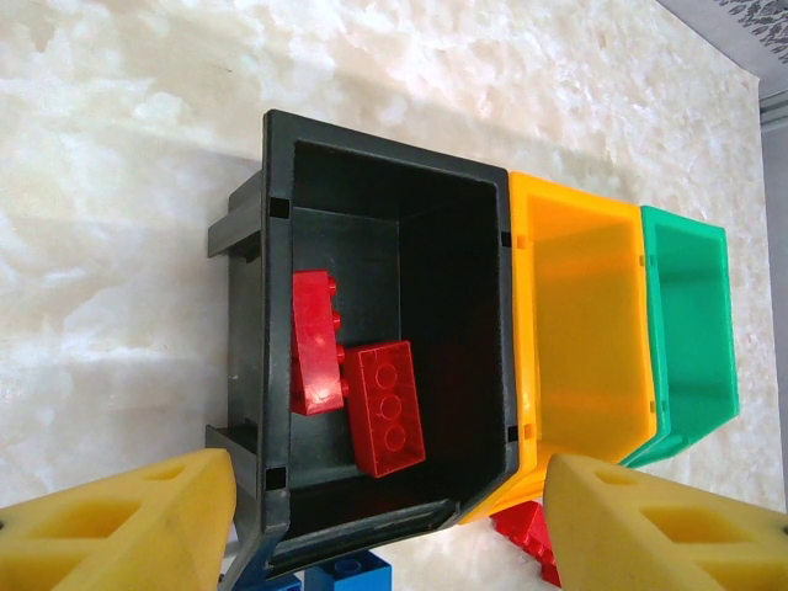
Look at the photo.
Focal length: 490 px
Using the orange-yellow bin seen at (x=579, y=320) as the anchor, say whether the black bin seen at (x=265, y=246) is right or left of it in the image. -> left
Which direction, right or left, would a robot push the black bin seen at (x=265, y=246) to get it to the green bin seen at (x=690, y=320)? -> right
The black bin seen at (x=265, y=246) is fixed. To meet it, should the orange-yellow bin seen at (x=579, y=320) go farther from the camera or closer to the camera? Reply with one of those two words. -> closer
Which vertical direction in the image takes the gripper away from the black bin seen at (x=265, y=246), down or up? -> down
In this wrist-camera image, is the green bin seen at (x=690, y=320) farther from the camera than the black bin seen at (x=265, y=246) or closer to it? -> farther
